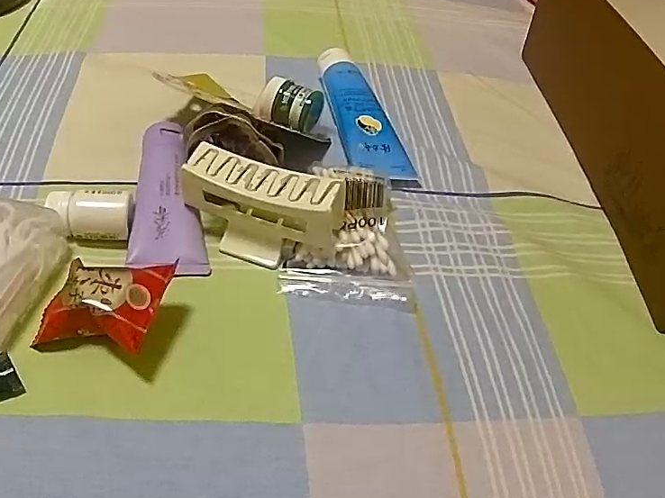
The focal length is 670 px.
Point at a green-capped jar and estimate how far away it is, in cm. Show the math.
Pixel: (293, 99)
Endpoints: (260, 93), (320, 115)
Apparent size = √((320 − 260)² + (115 − 93)²) = 64 px
Real size ≈ 4.0 cm
Depth = focal length × real size ÷ apparent size = 670 × 4.0 ÷ 64 = 41.9 cm
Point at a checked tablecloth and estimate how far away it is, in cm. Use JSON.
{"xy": [160, 477], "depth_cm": 27.5}
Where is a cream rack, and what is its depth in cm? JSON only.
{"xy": [273, 196], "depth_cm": 32.8}
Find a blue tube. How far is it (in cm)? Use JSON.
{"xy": [363, 113], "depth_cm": 42.5}
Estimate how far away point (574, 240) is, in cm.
38.5
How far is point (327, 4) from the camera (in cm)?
57.1
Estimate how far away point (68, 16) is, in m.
0.532
